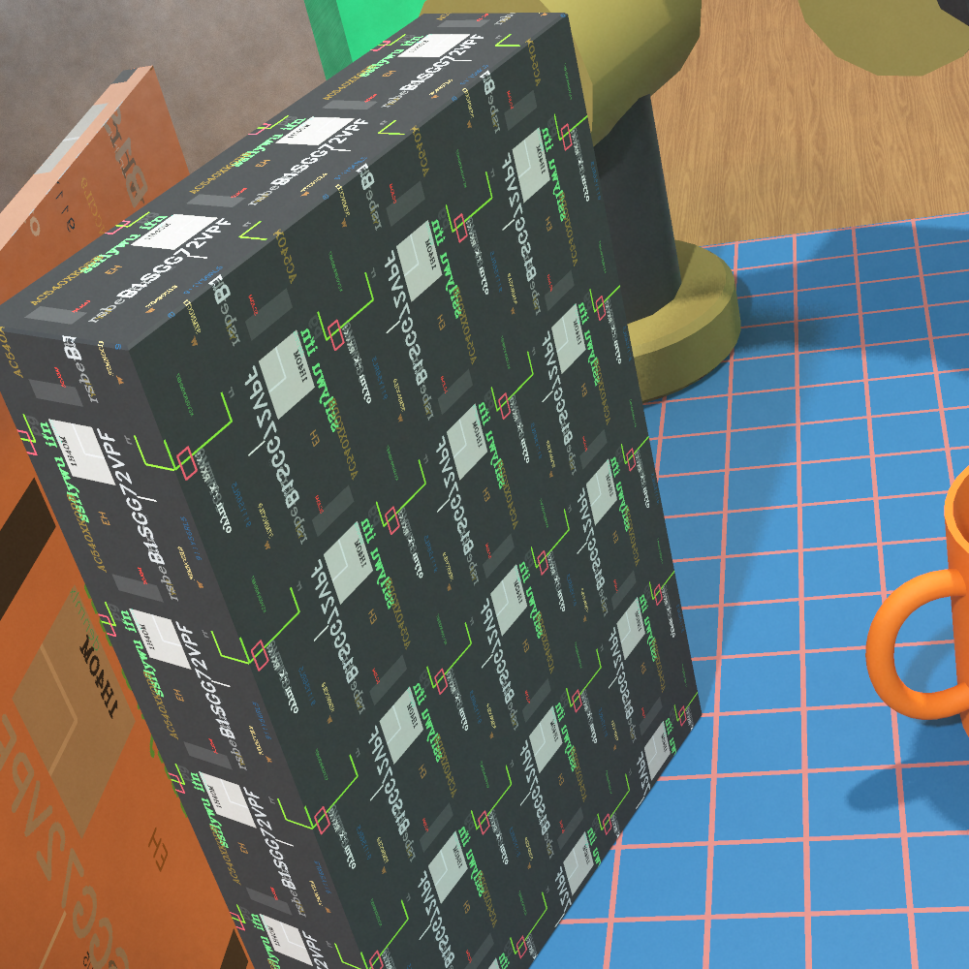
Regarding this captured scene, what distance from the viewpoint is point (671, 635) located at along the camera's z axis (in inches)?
24.94

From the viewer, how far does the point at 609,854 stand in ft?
2.03

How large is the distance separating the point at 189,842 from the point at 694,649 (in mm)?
385

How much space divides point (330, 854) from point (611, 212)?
45.6 centimetres

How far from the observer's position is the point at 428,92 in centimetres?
47.6

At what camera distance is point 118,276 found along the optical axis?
414 mm

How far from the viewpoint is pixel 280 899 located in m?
0.50

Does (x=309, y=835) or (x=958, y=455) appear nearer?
(x=309, y=835)

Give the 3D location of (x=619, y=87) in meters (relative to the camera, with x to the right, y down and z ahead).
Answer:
(0.065, -0.190, 0.792)

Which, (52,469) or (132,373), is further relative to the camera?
(52,469)

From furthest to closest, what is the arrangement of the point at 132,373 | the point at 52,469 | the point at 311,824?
the point at 311,824, the point at 52,469, the point at 132,373

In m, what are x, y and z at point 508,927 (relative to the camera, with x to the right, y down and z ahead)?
(0.008, 0.152, 0.565)

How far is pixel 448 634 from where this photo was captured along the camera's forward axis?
50.7 centimetres

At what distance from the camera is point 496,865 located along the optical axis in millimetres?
552

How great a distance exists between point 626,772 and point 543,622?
0.321 feet

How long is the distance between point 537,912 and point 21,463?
0.37m

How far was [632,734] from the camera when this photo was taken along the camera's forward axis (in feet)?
2.03

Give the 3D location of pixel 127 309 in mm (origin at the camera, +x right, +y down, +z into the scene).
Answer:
(-86, -42, 397)

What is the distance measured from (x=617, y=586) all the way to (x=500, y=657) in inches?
2.95

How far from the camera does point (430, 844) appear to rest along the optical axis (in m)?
0.52

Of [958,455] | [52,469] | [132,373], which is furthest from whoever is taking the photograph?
[958,455]

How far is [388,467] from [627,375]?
135 millimetres

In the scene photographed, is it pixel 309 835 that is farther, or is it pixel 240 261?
pixel 309 835
